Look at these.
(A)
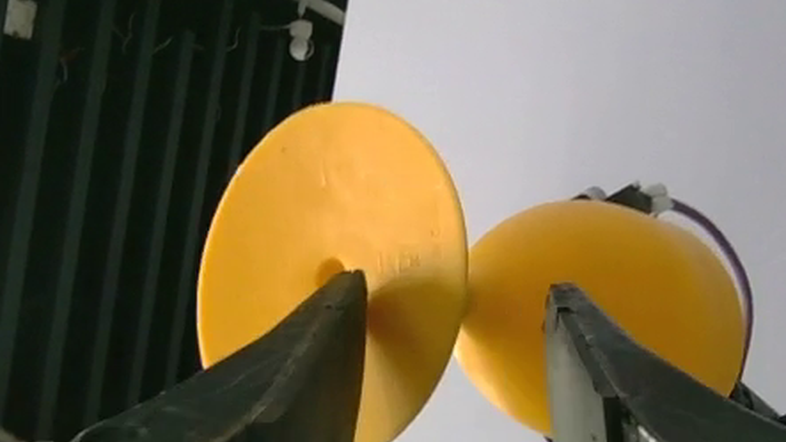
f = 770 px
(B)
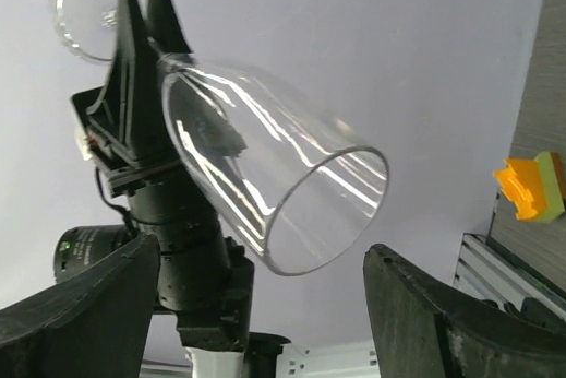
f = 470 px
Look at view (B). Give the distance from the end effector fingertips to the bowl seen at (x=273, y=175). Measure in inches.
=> 1.0 inches
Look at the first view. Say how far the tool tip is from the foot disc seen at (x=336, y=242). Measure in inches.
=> 1.1 inches
